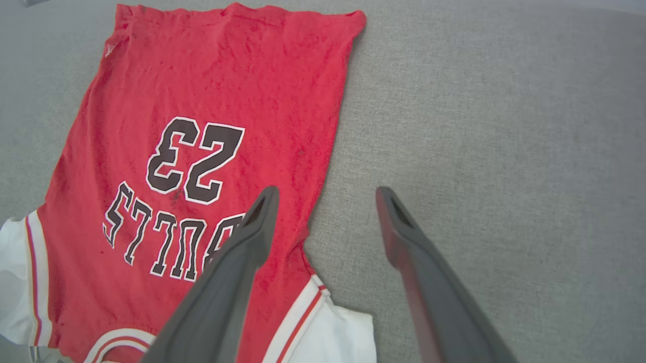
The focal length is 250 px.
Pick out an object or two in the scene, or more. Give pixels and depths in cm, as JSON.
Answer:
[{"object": "cushion", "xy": [504, 126], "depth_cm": 21.2}]

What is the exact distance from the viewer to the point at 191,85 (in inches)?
10.60

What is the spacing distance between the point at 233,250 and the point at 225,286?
12 millimetres

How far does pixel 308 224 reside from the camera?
0.713 feet

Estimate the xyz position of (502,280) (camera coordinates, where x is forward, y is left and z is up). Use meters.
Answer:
(0.188, -0.142, -0.081)

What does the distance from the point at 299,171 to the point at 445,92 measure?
154 millimetres

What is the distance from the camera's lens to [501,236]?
194 mm

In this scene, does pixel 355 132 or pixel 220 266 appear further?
pixel 355 132

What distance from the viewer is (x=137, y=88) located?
11.15 inches

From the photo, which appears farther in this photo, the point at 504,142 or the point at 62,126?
the point at 62,126

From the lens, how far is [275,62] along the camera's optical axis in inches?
10.25

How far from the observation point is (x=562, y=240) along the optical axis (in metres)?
0.188

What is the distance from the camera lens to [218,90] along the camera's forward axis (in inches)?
10.30

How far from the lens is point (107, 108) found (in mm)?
284

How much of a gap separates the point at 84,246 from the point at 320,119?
0.289 metres

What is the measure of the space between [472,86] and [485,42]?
56mm

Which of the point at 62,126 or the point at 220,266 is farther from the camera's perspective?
the point at 62,126

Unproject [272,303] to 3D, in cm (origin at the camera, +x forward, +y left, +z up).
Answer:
(20.8, 4.2, -10.8)
